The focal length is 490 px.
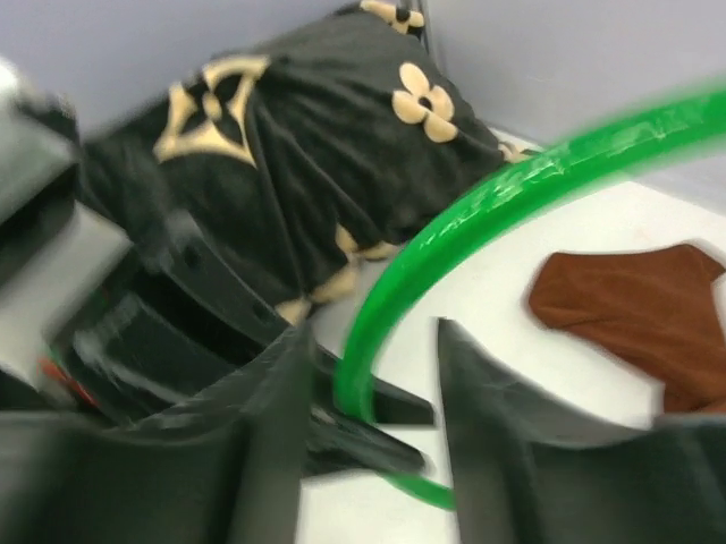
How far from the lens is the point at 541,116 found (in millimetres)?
727

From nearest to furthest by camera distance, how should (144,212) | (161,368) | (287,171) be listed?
1. (161,368)
2. (144,212)
3. (287,171)

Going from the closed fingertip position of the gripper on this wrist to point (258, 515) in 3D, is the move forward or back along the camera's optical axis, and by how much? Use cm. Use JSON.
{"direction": "back", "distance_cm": 5.1}

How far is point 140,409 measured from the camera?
0.156 meters

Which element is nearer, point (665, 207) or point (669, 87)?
point (669, 87)

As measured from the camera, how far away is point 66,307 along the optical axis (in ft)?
0.556

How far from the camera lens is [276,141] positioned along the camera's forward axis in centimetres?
51.1

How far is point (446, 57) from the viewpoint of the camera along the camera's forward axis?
0.805m

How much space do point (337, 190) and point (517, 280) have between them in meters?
0.238

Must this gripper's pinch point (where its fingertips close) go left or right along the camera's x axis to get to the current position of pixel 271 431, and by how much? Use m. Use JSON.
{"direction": "left", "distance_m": 0.024}

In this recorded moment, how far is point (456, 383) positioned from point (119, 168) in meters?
0.468

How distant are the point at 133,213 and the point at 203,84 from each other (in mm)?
156

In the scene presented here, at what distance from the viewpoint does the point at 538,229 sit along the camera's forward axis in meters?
0.623

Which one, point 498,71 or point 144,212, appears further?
point 498,71

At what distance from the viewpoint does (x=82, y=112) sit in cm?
59.0

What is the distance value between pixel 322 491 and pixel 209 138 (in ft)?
1.214

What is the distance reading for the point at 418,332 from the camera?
56.3cm

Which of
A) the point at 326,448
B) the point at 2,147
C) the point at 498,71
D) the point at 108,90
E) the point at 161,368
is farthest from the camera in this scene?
the point at 498,71

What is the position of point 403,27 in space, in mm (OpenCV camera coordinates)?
(62, -373, 745)

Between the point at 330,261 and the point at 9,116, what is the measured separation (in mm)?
435

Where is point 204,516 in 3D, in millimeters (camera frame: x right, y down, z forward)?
(-22, 35, 70)

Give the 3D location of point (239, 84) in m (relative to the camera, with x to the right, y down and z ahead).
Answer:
(-0.129, -0.198, 0.522)

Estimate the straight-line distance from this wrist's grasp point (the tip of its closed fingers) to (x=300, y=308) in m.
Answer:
0.386

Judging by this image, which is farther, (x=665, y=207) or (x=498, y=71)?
(x=498, y=71)

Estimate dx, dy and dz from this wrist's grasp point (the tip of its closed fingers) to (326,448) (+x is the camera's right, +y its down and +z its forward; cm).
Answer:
(-1.7, 4.8, 3.2)

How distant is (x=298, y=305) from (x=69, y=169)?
38.8 centimetres

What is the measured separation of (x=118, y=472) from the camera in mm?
49
